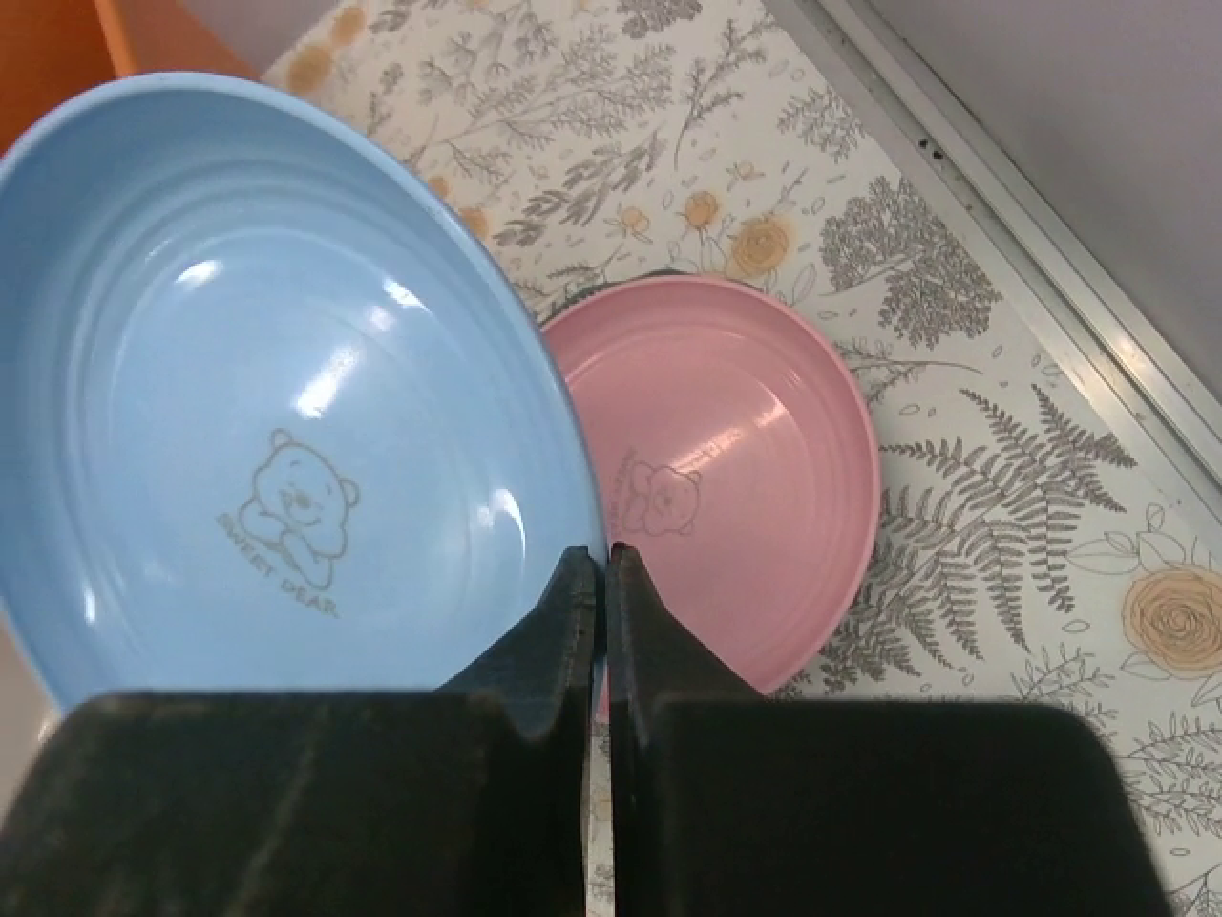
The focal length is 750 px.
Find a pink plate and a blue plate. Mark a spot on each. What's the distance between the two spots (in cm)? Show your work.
Pink plate: at (722, 415), depth ≈ 33.5 cm
Blue plate: at (294, 467), depth ≈ 19.4 cm
Offset in the image plane ≈ 13.4 cm
Depth offset = 33.5 − 19.4 = 14.1 cm
Distance = √(offset in the image plane² + depth offset²) = √(13.4² + 14.1²) = 19.5 cm
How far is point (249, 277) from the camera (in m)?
0.183
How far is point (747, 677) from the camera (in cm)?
30.0
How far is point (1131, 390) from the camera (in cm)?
30.4
